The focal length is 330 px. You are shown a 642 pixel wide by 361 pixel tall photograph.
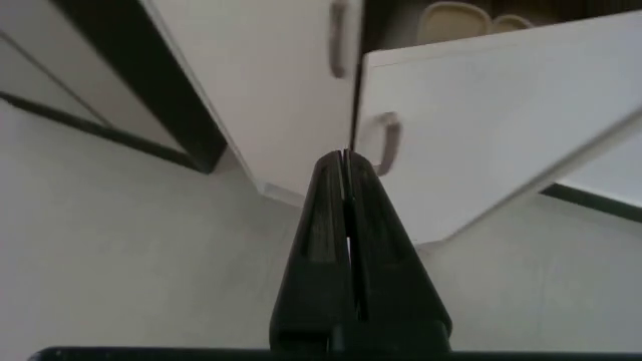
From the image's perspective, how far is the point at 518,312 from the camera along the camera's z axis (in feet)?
2.92

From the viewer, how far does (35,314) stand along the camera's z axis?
1.03m

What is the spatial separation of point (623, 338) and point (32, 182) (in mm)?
1932

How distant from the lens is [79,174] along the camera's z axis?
1.19 meters

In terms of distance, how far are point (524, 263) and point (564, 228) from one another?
6.65 inches

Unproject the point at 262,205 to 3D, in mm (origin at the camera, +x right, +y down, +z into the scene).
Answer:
(-184, 84, 1075)

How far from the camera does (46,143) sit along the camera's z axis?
1244 mm

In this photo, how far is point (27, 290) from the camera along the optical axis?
106.5 centimetres

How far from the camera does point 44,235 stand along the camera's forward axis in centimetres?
112.8

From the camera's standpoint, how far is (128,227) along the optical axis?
110.3 cm

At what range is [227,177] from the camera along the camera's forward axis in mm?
1123

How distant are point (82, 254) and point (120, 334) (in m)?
0.31

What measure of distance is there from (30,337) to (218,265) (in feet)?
2.03

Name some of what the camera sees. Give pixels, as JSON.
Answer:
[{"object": "handle", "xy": [386, 143]}]

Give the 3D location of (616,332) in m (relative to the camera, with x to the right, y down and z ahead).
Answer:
(0.781, 0.402, 0.852)
